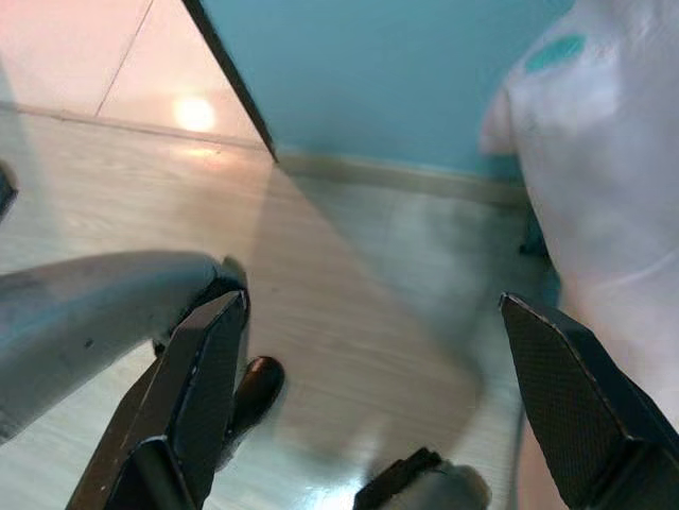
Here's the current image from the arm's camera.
Checking: how far is the point at (111, 306) from the point at (251, 170)? I need it in mm. Digits only.
537
depth of the point at (181, 449)
I need it in mm. Digits only.
70
depth of the point at (298, 182)
I need it in mm. Digits only.
767
What's nearer the camera in this picture, the point at (111, 306) or the point at (381, 360)?
point at (111, 306)
the depth at the point at (215, 306)? I need it in mm. Digits only.
101
